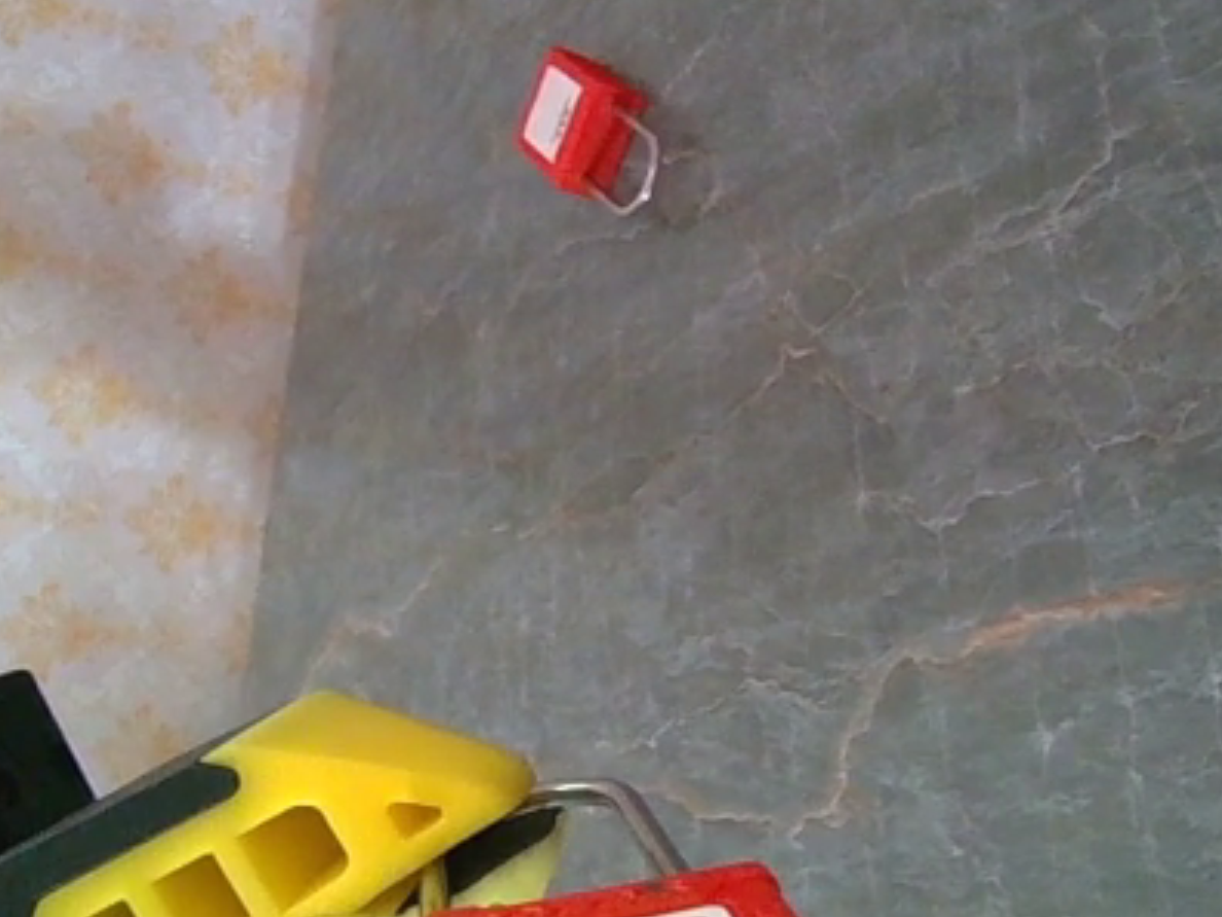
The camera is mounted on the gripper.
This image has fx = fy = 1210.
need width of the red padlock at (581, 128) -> Maybe 41 mm.
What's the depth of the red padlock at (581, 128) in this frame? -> 402 mm from the camera.
